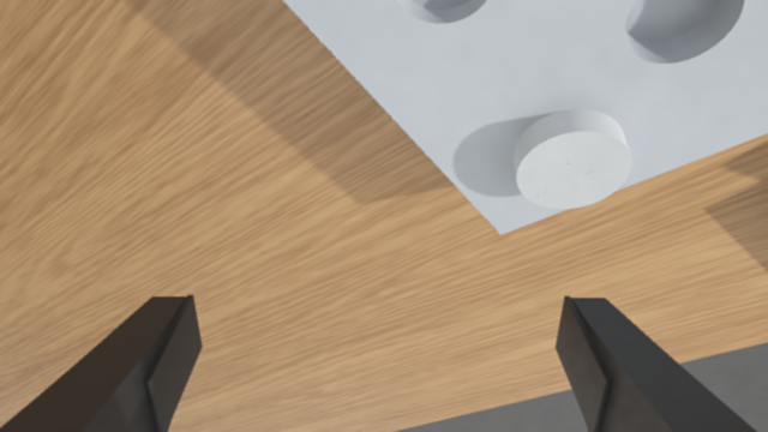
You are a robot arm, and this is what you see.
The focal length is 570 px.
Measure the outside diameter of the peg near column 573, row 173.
approximately 4.4 cm
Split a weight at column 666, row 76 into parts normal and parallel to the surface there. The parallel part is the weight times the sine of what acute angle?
approximately 0 deg
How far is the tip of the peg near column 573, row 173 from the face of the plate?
approximately 1.3 cm
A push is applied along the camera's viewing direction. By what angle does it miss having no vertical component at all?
approximately 40 deg
